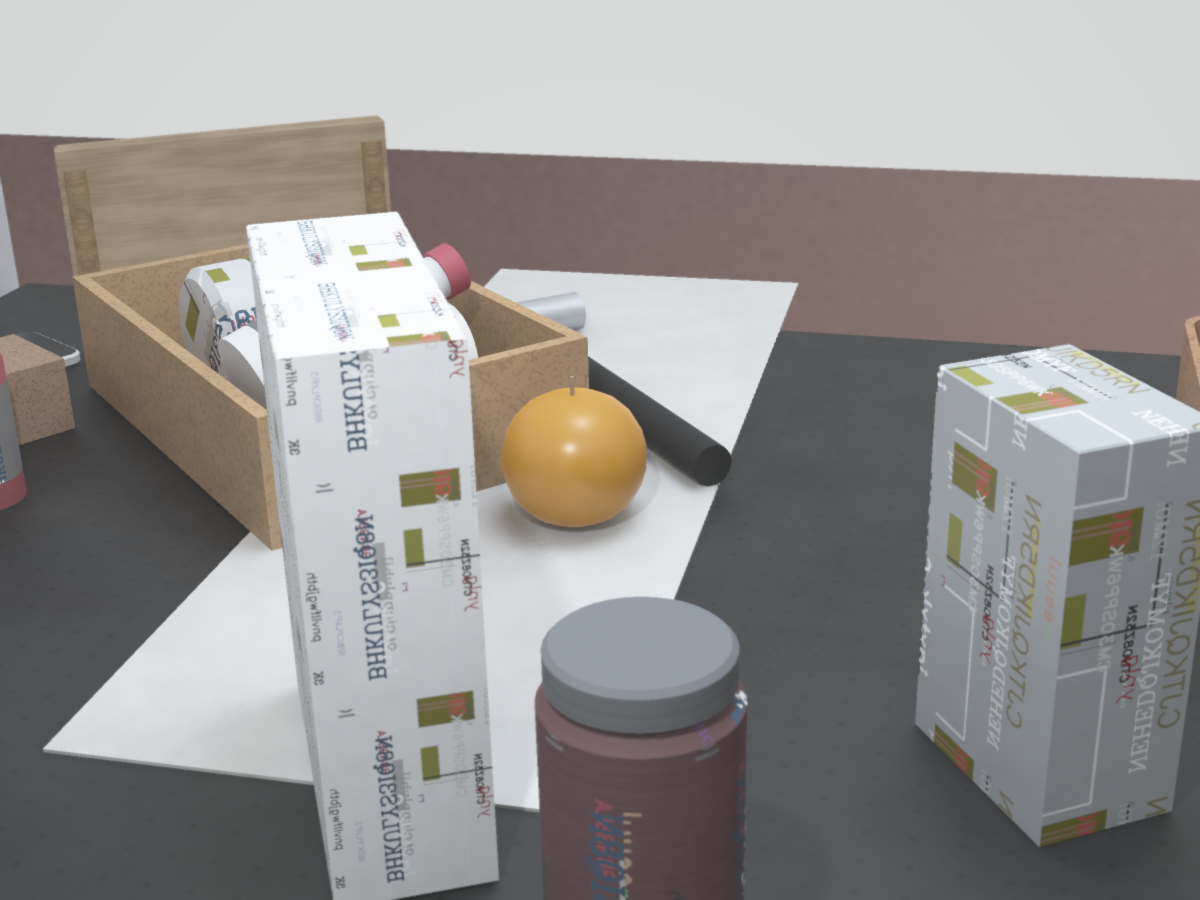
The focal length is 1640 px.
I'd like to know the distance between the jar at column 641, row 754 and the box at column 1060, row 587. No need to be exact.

7 inches

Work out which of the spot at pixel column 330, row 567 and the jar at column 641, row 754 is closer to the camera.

the jar at column 641, row 754

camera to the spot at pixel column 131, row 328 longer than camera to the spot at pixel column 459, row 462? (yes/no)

yes

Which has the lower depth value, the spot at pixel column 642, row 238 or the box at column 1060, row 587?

the box at column 1060, row 587

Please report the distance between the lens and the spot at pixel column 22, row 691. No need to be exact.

29 inches

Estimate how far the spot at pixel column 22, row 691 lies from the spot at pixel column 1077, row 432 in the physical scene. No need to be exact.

19 inches

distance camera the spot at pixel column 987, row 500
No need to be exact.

24 inches

